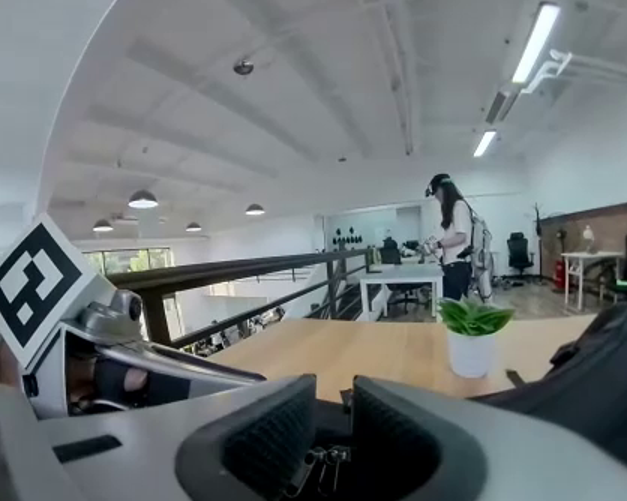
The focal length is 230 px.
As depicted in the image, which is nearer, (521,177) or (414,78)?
(414,78)

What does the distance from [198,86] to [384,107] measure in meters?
3.228

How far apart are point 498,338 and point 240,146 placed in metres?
5.743

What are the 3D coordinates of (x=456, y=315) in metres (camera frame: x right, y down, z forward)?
(0.270, 0.121, 0.368)

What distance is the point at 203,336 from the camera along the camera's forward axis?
742 millimetres

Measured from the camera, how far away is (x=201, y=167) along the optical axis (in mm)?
5431

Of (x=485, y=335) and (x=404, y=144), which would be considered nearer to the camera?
(x=485, y=335)

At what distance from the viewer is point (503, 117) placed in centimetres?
244.6

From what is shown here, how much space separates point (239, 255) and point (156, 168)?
3.181 metres

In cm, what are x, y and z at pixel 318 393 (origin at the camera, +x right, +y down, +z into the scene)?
(0.7, 27.4, 38.5)

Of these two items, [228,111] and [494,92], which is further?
[228,111]

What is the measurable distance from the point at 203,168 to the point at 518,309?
719.9cm

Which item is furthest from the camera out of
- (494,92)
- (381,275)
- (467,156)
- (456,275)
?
(467,156)

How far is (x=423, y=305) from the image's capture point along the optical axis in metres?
3.364

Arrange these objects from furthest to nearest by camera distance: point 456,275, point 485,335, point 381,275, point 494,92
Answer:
1. point 494,92
2. point 381,275
3. point 456,275
4. point 485,335

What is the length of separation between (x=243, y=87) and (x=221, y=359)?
13.472ft

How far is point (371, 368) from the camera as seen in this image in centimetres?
45.7

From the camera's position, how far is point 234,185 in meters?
6.675

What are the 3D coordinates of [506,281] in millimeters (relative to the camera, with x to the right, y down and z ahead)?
(4071, 597, 3818)

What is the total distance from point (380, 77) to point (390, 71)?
0.432 meters

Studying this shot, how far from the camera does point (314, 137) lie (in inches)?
200.08

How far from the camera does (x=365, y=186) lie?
6062mm

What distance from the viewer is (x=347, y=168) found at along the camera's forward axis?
244.40 inches
